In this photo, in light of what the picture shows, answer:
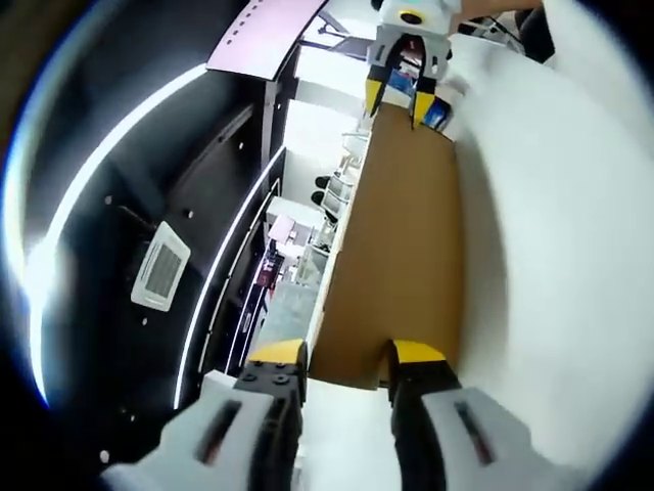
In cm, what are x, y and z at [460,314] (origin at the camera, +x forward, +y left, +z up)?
(15.2, -9.6, -5.4)

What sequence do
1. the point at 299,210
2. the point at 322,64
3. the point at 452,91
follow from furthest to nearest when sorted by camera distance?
the point at 299,210, the point at 322,64, the point at 452,91

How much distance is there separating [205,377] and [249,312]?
2341 millimetres

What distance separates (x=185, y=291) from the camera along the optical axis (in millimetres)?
2855

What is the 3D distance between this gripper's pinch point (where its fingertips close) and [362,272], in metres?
0.04

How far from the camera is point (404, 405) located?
2.44 inches

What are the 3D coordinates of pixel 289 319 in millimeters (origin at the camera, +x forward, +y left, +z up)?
(1108, 294, -390)

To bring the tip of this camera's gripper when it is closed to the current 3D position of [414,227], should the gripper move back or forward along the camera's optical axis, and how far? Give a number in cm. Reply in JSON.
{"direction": "forward", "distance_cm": 3.5}

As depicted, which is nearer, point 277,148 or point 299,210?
point 277,148

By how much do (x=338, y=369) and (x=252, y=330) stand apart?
6.26 m

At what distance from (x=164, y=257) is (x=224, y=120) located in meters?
2.25

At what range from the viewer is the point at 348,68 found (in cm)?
327.0

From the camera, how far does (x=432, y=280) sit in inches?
5.80

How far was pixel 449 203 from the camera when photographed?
191mm

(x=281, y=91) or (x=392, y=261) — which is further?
(x=281, y=91)

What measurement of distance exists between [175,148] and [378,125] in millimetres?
2855

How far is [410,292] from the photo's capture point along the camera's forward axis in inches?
5.41

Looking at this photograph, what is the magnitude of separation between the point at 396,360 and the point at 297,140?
5.77 m

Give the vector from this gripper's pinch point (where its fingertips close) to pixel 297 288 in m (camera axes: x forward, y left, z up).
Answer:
(1.062, 0.255, -0.179)

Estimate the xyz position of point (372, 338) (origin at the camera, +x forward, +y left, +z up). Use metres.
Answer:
(0.118, -0.017, -0.053)

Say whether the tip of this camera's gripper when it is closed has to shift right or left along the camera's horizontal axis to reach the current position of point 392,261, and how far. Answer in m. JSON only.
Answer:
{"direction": "right", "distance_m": 0.036}

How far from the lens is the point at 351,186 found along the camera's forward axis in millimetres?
3909

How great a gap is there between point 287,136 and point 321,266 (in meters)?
4.13

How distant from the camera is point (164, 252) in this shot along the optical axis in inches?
72.51

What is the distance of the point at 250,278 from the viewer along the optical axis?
575.8cm

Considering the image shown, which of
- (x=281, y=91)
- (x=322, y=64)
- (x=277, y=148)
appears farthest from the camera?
(x=277, y=148)

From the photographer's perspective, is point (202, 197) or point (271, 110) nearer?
point (202, 197)
